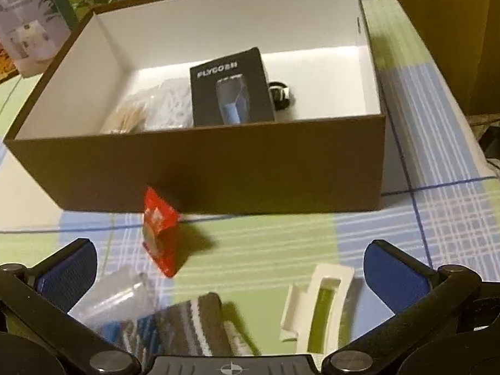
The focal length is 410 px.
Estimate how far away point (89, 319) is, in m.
0.327
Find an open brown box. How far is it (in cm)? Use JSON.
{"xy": [210, 171], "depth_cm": 33.5}
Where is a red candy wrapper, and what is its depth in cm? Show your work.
Pixel: (161, 231)
Edge pixels: (142, 231), (178, 233)
Span in pixels = √((178 − 142)² + (233 − 231)²) = 36 px
True span ≈ 3.1 cm
Distance from the camera = focal length × true span / span in pixels = 410 × 3.1 / 36 = 35.3 cm
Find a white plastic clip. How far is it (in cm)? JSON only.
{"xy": [319, 306], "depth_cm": 28.5}
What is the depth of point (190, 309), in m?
0.298
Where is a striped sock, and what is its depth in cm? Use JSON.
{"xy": [177, 325], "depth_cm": 29.5}
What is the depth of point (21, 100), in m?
0.619
